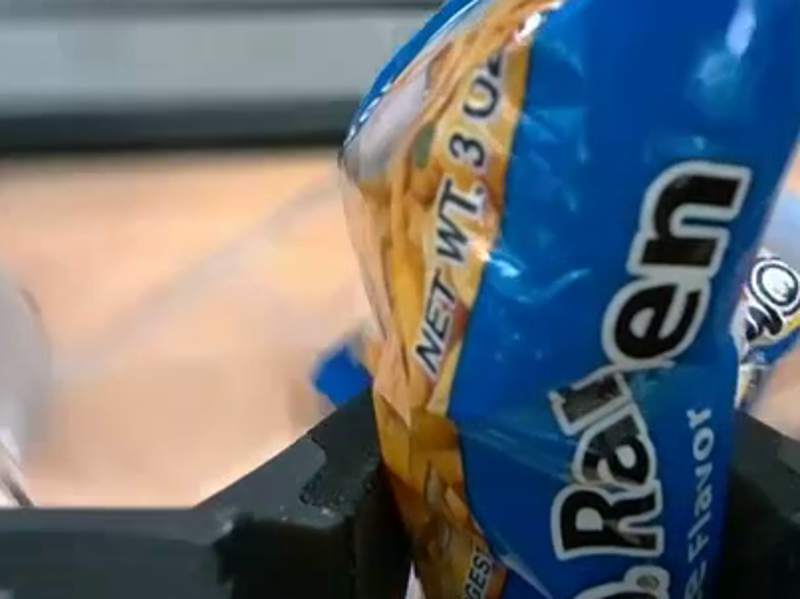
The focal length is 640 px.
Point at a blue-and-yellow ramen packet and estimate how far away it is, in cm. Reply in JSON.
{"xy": [584, 240], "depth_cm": 5.5}
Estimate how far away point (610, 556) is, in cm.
6.3
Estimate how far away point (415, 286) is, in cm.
6.5
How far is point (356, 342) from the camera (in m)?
0.25
